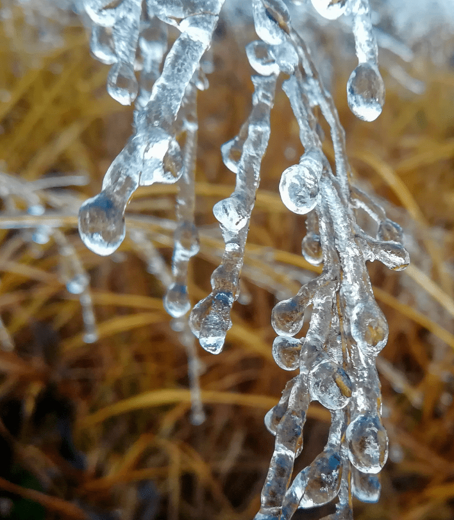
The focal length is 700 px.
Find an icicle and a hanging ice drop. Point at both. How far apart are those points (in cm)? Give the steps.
Icicle: pixel (236, 224), depth ≈ 11.0 cm
Hanging ice drop: pixel (301, 184), depth ≈ 10.5 cm
Difference in the image plane ≈ 1.1 cm
Depth difference = 11.0 − 10.5 = 0.5 cm
Total distance = √(difference in the image plane² + depth difference²) = √(1.1² + 0.5²) = 1.2 cm
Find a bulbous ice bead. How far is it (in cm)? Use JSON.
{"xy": [101, 224], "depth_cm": 9.8}
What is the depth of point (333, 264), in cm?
12.1
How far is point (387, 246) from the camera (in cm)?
12.1
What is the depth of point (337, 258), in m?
0.122
